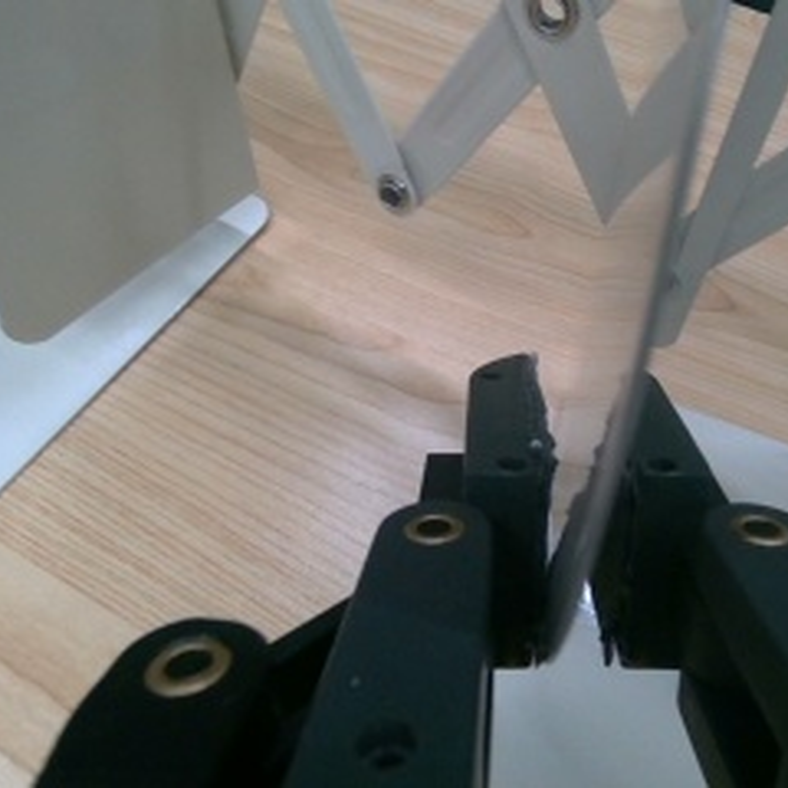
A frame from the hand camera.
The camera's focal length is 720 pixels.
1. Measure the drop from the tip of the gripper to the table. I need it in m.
0.063
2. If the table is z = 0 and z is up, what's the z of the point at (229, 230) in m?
0.000
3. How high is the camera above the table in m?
0.159
